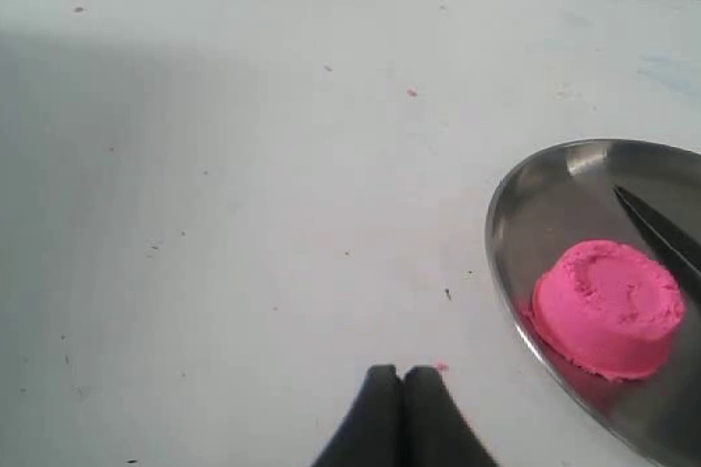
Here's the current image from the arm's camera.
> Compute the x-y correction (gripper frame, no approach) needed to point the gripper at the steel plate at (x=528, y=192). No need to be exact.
Right 8 cm, down 4 cm
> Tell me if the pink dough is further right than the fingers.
Yes
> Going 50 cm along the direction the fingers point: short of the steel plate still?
No
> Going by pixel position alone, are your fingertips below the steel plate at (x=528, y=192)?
Yes
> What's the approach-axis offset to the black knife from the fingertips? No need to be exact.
About 27 cm
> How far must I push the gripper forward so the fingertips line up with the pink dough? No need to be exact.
About 17 cm
